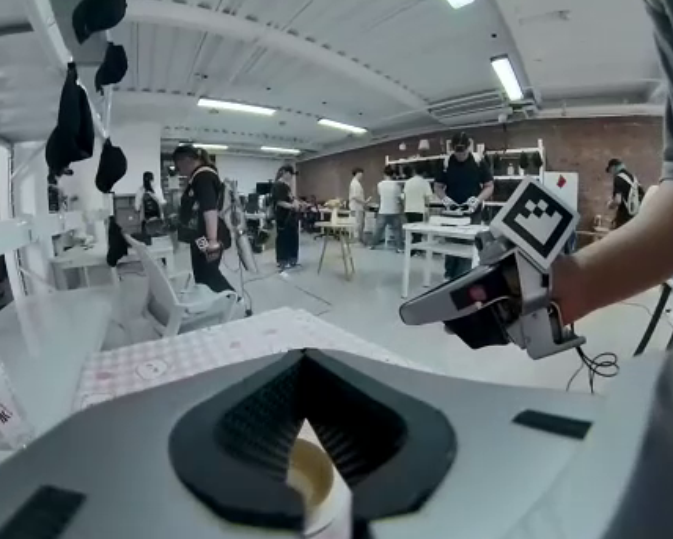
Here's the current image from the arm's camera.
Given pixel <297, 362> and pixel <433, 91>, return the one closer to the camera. Pixel <297, 362>.
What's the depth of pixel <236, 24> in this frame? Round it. 1.3 meters.
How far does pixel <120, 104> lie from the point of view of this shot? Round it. 2.3 meters.
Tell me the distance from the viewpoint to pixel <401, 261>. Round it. 3.9 meters.
